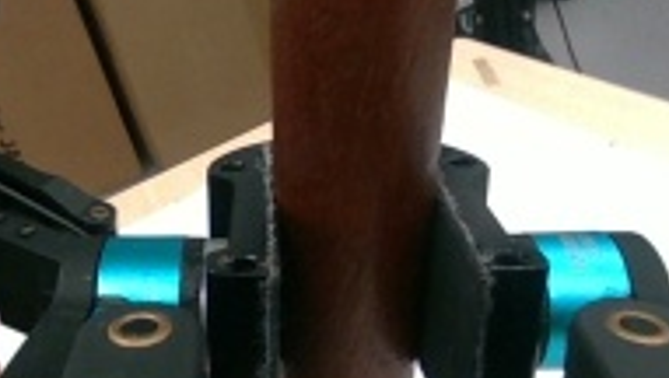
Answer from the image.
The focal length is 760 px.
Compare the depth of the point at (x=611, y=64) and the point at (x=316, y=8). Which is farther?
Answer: My answer is the point at (x=611, y=64).
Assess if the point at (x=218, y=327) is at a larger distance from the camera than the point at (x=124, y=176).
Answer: No.
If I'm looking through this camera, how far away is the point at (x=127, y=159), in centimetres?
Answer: 203.5 cm or so.
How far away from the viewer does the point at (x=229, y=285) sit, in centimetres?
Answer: 7.4 cm.
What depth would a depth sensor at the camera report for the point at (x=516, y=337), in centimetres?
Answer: The depth is 8.0 cm.
